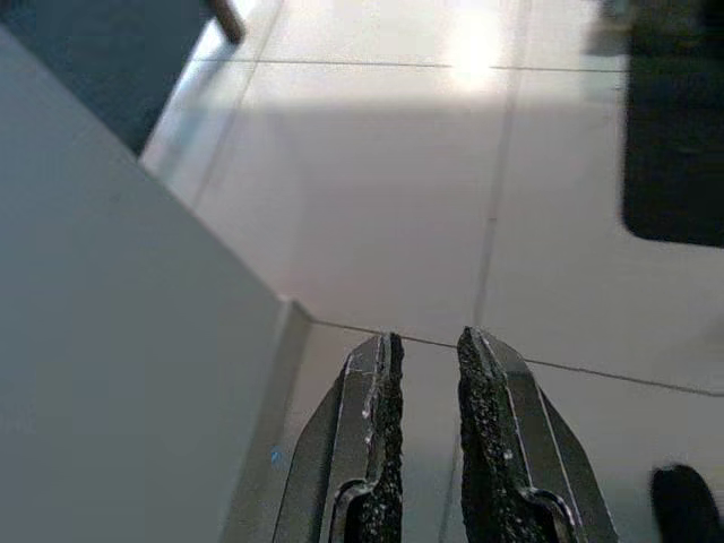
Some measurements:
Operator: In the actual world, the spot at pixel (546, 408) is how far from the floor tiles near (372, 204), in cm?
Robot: About 79.7 centimetres apart.
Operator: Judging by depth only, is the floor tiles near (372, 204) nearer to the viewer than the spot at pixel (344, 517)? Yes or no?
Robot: No.
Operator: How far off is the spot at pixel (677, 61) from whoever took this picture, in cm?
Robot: Estimated at 84.6 centimetres.
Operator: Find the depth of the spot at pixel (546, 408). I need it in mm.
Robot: 78 millimetres, roughly.
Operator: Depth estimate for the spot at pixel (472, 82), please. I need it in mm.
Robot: Its depth is about 920 millimetres.
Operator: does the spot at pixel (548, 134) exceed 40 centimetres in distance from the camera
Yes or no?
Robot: Yes.
